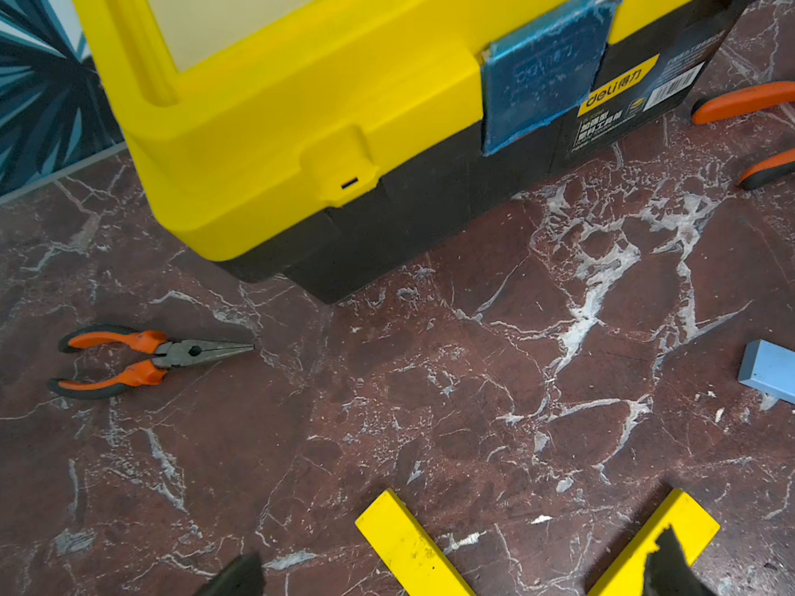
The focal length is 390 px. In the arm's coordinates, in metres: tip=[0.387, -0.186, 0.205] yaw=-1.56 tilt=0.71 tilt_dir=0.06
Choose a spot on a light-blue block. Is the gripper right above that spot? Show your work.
Light-blue block: at (778, 372)
Spot straight below the gripper: (461, 490)
Error right in the image ≈ 0.216 m
Error up in the image ≈ 0.073 m
Image right, in the arm's axes = (cos(yaw), sin(yaw)) = (cos(-1.56), sin(-1.56)) = (0.011, -1.000)
Image up, in the arm's axes = (-sin(yaw), cos(yaw)) = (1.000, 0.011)
Move = error right × image right + error up × image up = 0.216 × (0.011, -1.000) + 0.073 × (1.000, 0.011) = (0.075, -0.215) m
New position = tip + move = (0.387, -0.186) + (0.075, -0.215) = (0.462, -0.401) m
Length of the move = √(0.075² + (-0.215)²) = 0.228 m
Lined up (within 0.02 m)? 0.228 ≥ 0.02, so no
